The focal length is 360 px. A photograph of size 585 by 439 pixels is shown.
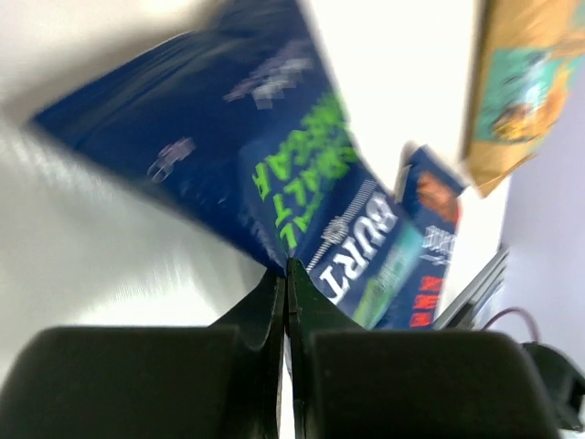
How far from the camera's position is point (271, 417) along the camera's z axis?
65 millimetres

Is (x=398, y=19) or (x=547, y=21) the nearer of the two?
(x=398, y=19)

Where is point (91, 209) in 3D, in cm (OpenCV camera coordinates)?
(-7.4, -0.5, 12.9)

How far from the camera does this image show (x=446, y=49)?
1.033 feet

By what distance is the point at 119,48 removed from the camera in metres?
0.125

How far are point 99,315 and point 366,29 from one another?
218 millimetres

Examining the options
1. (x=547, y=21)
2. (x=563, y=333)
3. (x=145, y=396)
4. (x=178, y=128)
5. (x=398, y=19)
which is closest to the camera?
(x=145, y=396)

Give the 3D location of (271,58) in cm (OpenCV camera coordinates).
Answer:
(-0.9, -6.8, 14.6)

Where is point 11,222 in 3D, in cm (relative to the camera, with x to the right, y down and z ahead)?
(-9.0, 0.0, 11.2)

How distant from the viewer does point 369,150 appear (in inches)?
10.04

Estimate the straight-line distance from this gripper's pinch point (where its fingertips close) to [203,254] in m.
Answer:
0.046

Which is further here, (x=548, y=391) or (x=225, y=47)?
(x=548, y=391)

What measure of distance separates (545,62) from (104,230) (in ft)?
1.305

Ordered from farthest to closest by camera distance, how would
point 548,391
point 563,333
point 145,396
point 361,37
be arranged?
point 563,333, point 548,391, point 361,37, point 145,396

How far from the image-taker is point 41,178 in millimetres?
116

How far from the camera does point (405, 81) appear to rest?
27.3cm

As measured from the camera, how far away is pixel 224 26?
0.463 ft

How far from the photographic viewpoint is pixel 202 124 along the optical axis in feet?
0.396

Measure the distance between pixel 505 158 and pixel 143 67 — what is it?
0.372m

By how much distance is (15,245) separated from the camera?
11.4 cm

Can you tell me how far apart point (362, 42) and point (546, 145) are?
546 mm

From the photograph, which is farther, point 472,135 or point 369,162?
point 472,135

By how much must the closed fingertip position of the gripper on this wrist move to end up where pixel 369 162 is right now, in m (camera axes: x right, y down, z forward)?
(0.057, -0.063, 0.109)

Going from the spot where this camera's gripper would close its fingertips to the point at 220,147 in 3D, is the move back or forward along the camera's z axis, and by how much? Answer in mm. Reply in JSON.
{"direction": "back", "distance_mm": 28}

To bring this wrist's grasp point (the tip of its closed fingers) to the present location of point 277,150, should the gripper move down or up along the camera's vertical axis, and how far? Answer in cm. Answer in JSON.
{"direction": "up", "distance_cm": 4.8}

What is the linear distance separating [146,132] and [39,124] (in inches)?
1.19

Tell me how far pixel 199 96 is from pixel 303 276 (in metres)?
0.072
